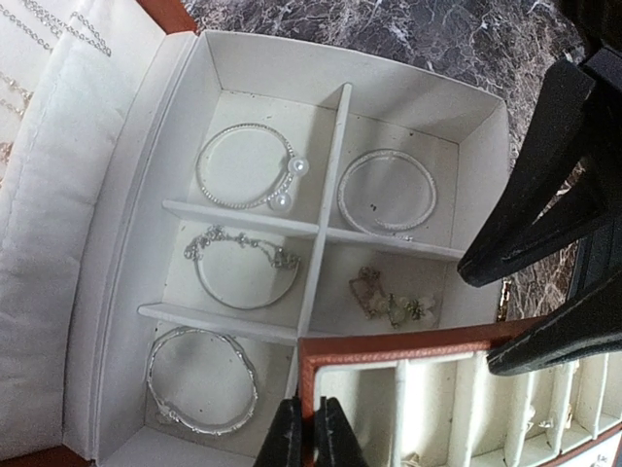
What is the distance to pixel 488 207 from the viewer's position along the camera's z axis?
0.15 metres

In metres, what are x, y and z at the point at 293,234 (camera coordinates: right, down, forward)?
(-0.005, 0.000, 0.180)

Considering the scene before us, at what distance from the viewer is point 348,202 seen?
0.628 feet

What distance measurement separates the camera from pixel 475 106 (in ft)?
0.52

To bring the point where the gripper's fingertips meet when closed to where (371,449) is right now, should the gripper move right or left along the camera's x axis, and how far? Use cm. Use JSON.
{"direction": "right", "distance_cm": 2.2}

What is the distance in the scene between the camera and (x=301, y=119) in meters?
0.20

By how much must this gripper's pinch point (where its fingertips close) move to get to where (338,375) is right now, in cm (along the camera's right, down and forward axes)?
(0.9, -1.1, 0.5)

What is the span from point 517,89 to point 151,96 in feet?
0.88

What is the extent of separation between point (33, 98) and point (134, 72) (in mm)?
57

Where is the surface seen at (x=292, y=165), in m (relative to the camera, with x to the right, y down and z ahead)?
(-0.006, -0.038, 0.182)

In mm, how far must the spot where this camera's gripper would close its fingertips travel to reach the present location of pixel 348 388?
14

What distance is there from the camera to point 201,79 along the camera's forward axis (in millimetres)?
162

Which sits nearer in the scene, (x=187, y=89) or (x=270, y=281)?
(x=187, y=89)

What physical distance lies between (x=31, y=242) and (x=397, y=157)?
0.644 ft

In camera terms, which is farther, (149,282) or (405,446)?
(149,282)

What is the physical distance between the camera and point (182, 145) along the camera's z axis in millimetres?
163

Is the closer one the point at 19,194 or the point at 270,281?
the point at 19,194

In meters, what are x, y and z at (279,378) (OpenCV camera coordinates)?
(-0.013, 0.080, 0.174)

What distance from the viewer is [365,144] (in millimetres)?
198

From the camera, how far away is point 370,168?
0.20 metres

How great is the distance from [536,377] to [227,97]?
0.738 ft

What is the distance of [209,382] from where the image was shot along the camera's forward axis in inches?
6.73

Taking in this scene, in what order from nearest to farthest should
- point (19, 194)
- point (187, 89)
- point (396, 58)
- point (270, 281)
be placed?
point (19, 194) < point (187, 89) < point (270, 281) < point (396, 58)

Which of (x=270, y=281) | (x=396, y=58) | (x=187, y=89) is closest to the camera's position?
(x=187, y=89)

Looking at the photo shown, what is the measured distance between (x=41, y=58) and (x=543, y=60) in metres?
0.37

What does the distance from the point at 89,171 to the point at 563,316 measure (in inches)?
6.76

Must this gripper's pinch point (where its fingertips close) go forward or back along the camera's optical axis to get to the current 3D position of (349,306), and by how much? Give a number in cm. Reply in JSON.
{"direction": "forward", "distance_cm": 9.0}
